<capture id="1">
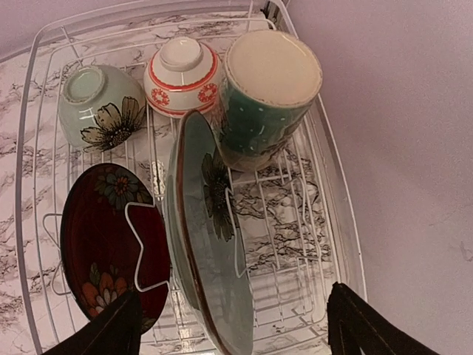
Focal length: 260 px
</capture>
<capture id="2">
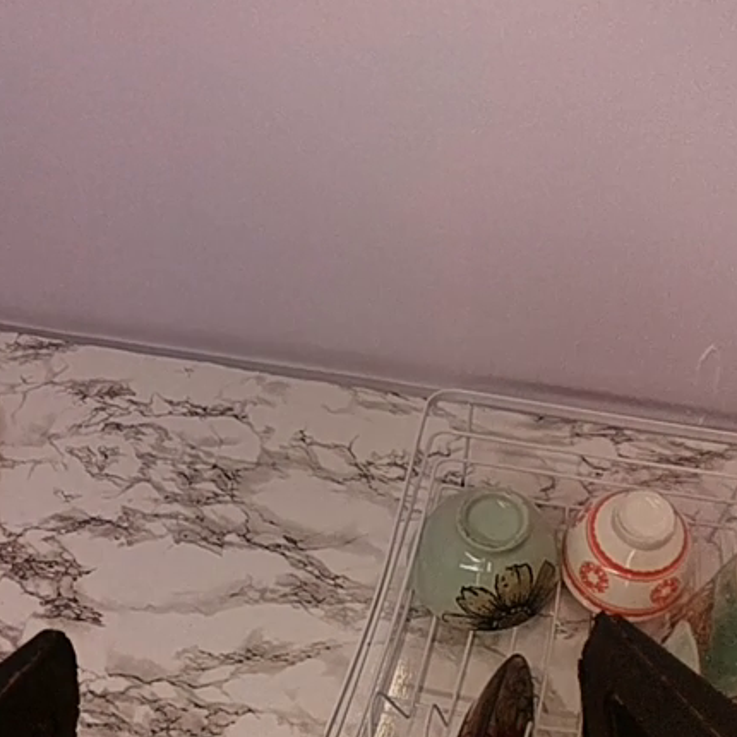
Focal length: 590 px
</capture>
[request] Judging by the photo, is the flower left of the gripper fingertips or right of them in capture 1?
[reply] Left
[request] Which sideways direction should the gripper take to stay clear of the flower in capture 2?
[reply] Left
